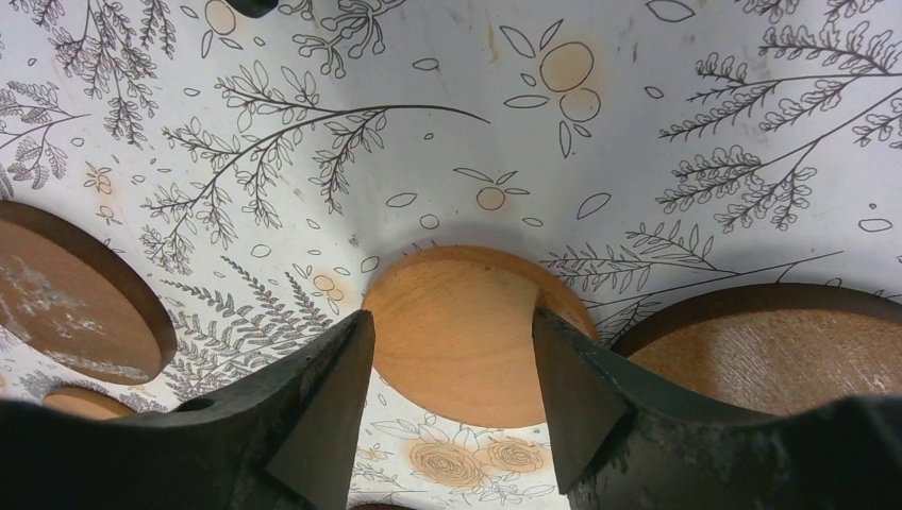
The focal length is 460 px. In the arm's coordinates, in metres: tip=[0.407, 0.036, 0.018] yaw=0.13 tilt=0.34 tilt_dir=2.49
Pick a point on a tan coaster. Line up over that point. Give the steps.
Tan coaster: pixel (452, 302)
Going straight down, the gripper lands at: (460, 297)
Error right in the picture ≈ -0.002 m
Error up in the picture ≈ -0.003 m
Picture right, in the arm's axes = (cos(yaw), sin(yaw)) = (cos(0.13), sin(0.13)) = (0.992, 0.130)
Picture up, in the arm's axes = (-sin(yaw), cos(yaw)) = (-0.130, 0.992)
Move = error right × picture right + error up × picture up = -0.002 × (0.992, 0.130) + (-0.003) × (-0.130, 0.992) = (-0.002, -0.003) m
Goal = tip + move = (0.407, 0.036) + (-0.002, -0.003) = (0.405, 0.033) m
Distance to move = √((-0.002)² + (-0.003)²) = 0.004 m
Already lined up (within 0.02 m)? 0.004 < 0.02, so yes
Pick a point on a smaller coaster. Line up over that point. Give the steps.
Smaller coaster: pixel (77, 395)
Going straight down, the gripper lands at: (460, 297)
Error right in the picture ≈ -0.251 m
Error up in the picture ≈ -0.134 m
Picture right, in the arm's axes = (cos(yaw), sin(yaw)) = (cos(0.13), sin(0.13)) = (0.992, 0.130)
Picture up, in the arm's axes = (-sin(yaw), cos(yaw)) = (-0.130, 0.992)
Move = error right × picture right + error up × picture up = -0.251 × (0.992, 0.130) + (-0.134) × (-0.130, 0.992) = (-0.232, -0.166) m
Goal = tip + move = (0.407, 0.036) + (-0.232, -0.166) = (0.175, -0.130) m
Distance to move = √((-0.232)² + (-0.166)²) = 0.285 m
Already lined up (within 0.02 m)? 0.285 ≥ 0.02, so no
